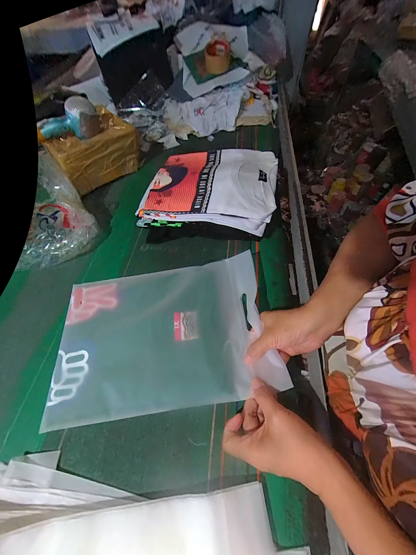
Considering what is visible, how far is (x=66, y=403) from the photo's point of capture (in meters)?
0.31

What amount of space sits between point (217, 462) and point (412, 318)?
0.28 m

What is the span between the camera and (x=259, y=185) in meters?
0.41

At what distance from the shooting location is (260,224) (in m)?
0.40

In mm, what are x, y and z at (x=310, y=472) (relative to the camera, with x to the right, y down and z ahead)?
(103, 196, 206)

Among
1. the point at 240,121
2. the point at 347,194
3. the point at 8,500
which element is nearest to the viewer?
the point at 8,500

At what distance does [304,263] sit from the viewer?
0.40m

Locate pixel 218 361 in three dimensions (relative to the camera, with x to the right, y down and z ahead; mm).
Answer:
(16, 132, 321)

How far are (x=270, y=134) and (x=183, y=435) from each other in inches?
37.06

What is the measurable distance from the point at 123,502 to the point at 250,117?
101.2 centimetres

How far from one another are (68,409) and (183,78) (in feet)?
3.33

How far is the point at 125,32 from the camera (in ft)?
2.16

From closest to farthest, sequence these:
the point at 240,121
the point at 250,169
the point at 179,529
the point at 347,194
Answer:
the point at 179,529 < the point at 250,169 < the point at 240,121 < the point at 347,194

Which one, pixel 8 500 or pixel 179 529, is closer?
pixel 179 529

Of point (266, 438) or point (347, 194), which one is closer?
point (266, 438)

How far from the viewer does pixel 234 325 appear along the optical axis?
1.124ft

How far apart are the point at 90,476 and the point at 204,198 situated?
47.7 centimetres

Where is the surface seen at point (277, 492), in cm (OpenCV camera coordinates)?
(8.6, 26.5, 25.3)

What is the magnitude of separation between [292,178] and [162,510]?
0.71 meters

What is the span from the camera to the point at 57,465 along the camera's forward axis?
28.2cm

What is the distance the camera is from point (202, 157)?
49.5 centimetres

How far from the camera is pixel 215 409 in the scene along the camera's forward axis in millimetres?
295
